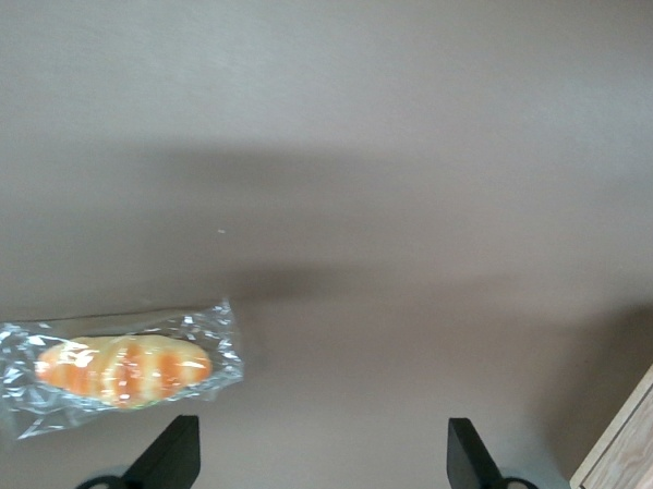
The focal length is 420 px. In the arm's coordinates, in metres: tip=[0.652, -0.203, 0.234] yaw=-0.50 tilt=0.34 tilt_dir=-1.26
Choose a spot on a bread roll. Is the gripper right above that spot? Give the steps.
Bread roll: at (122, 367)
Spot straight below the gripper: (269, 224)
Gap right in the picture ≈ -0.139 m
Gap up in the picture ≈ -0.109 m
Picture right, in the arm's axes = (cos(yaw), sin(yaw)) = (cos(-0.50), sin(-0.50)) = (0.878, -0.479)
Picture up, in the arm's axes = (-sin(yaw), cos(yaw)) = (0.479, 0.878)
Move = gap right × picture right + gap up × picture up = -0.139 × (0.878, -0.479) + (-0.109) × (0.479, 0.878) = (-0.174, -0.029) m
New position = tip + move = (0.652, -0.203) + (-0.174, -0.029) = (0.478, -0.232) m
Distance to move = √((-0.174)² + (-0.029)²) = 0.176 m
Lined up (within 0.02 m)? 0.176 ≥ 0.02, so no
